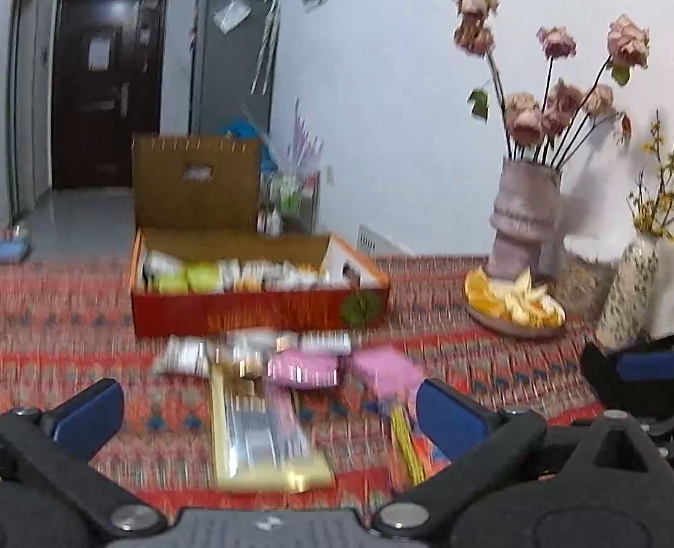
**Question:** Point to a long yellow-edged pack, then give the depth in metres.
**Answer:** (266, 436), 0.37m

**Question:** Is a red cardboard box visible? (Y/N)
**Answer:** Y.

